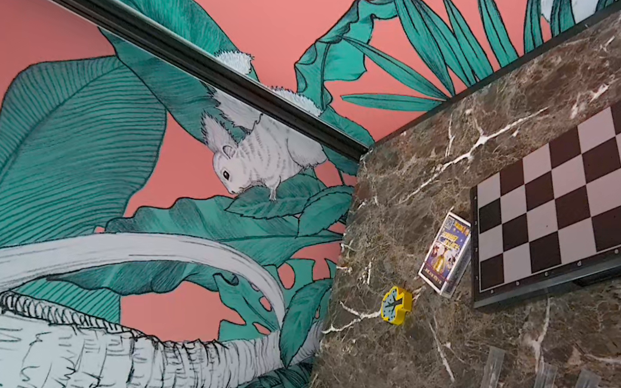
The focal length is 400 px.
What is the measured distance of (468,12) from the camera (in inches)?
20.34

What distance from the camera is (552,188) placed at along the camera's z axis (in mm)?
349

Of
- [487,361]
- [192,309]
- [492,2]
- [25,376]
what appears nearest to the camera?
[487,361]

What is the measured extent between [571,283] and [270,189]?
0.602 m

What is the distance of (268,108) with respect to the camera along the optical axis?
0.836m

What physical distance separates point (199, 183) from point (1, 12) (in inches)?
12.70

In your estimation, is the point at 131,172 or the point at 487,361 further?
the point at 131,172

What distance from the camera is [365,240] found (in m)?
0.712

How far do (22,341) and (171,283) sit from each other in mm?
190

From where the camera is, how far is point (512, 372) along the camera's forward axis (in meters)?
0.346

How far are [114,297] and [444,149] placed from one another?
21.45 inches

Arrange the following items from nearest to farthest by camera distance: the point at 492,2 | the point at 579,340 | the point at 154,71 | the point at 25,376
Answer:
the point at 579,340 → the point at 492,2 → the point at 25,376 → the point at 154,71

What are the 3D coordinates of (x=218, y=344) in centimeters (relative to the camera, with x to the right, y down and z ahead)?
(-15.3, 24.6, 72.4)

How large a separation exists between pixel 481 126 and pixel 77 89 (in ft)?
1.999

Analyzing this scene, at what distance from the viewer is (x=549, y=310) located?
1.093 ft

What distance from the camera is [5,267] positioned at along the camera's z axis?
0.647m

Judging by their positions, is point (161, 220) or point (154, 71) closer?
point (161, 220)

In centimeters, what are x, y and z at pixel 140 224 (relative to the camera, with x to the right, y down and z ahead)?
(-26.0, 5.2, 72.2)

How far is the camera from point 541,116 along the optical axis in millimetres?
433

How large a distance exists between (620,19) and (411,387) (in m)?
0.455

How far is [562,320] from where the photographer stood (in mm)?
317

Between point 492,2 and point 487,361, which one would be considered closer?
point 487,361

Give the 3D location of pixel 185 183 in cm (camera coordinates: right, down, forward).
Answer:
(-20.2, -1.1, 76.4)
